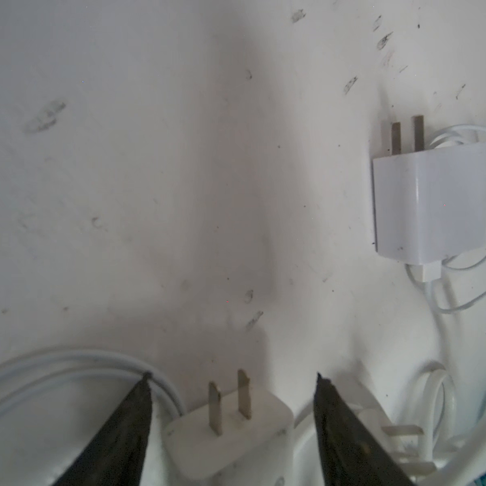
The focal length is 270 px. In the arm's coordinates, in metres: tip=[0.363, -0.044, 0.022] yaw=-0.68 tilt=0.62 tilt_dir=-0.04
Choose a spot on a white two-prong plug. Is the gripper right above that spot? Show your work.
White two-prong plug: at (230, 444)
Where the gripper would land: (206, 369)
Offset right in the picture ≈ -0.004 m
Offset up in the picture ≈ -0.010 m
Picture right, in the arm's axes = (cos(yaw), sin(yaw)) = (cos(-0.68), sin(-0.68)) = (0.778, -0.629)
Picture up, in the arm's axes = (-sin(yaw), cos(yaw)) = (0.629, 0.778)
Move = offset right · picture right + offset up · picture up = -0.004 · (0.778, -0.629) + (-0.010) · (0.629, 0.778) = (-0.009, -0.005) m
Goal = tip + move = (0.363, -0.044) + (-0.009, -0.005) = (0.354, -0.049) m
Distance to move = √((-0.009)² + (-0.005)²) = 0.010 m
Lined up (within 0.02 m)? 0.010 < 0.02, so yes
